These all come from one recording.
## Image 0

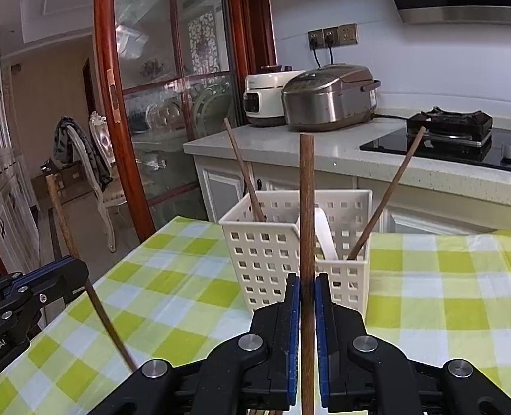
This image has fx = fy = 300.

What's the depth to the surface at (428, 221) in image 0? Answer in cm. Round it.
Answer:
56 cm
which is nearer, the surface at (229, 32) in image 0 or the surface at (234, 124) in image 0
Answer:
The surface at (229, 32) in image 0
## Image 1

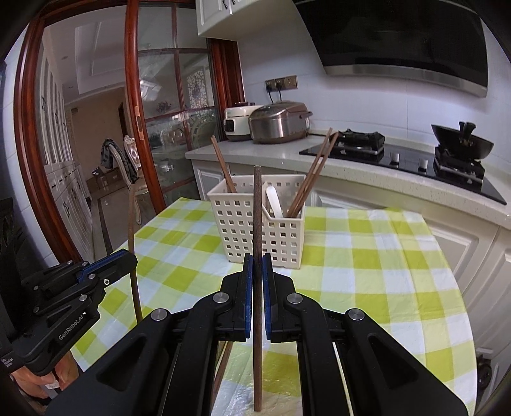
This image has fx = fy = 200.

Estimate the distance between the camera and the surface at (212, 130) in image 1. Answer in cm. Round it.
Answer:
145 cm
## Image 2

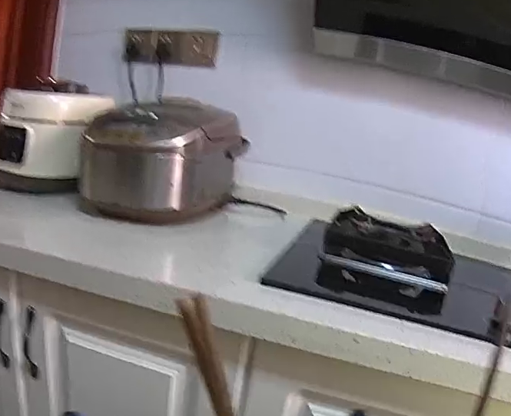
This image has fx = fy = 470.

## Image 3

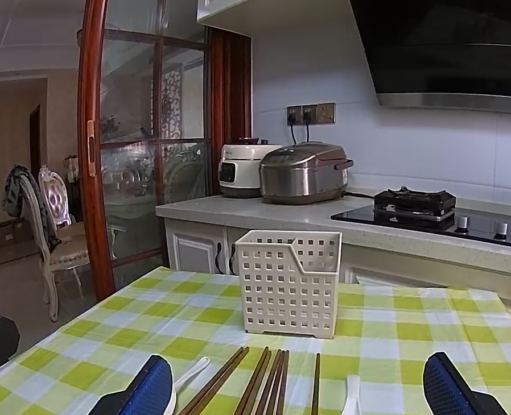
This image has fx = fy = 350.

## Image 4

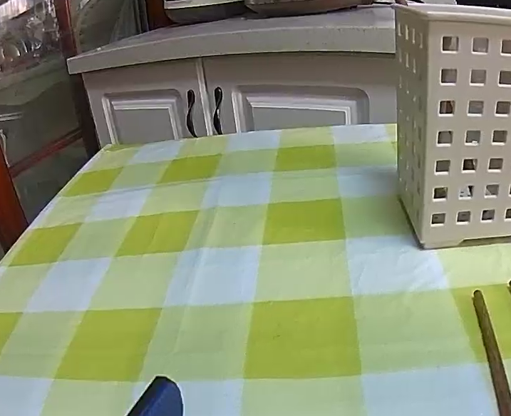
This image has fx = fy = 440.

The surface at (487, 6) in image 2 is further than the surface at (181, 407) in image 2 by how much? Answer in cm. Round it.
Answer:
16 cm
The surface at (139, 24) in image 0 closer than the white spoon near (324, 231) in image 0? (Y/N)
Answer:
N
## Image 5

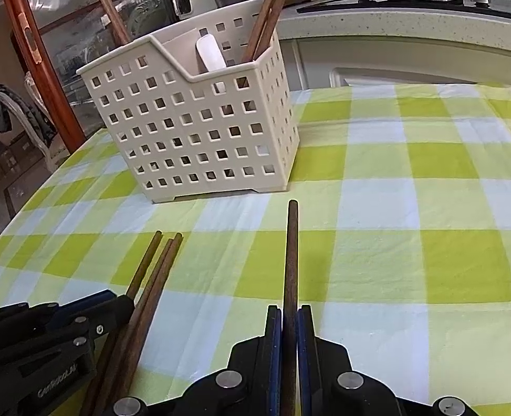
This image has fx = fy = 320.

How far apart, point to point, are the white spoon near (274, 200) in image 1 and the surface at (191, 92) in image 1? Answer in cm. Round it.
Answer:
131 cm
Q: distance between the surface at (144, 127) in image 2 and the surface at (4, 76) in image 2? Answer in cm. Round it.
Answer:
68 cm
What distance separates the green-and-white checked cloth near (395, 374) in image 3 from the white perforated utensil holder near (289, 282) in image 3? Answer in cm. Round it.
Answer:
20 cm
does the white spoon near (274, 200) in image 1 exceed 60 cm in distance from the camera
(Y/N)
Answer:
N
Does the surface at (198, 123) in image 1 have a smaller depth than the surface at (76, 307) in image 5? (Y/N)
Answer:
N
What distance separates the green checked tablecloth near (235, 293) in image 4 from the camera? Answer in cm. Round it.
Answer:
26 cm
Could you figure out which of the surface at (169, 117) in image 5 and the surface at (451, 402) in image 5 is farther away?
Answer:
The surface at (169, 117) in image 5
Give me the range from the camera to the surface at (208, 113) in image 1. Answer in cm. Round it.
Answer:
138 cm
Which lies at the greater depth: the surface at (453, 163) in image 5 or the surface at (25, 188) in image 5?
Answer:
The surface at (25, 188) in image 5
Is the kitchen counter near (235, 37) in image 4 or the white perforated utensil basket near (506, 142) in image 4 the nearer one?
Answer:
The white perforated utensil basket
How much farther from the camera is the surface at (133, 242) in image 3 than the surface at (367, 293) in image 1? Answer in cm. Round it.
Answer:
125 cm
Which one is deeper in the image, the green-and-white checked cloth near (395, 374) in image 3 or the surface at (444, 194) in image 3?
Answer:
The surface at (444, 194) in image 3
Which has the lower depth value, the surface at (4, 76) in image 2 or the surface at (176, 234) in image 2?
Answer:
The surface at (176, 234) in image 2
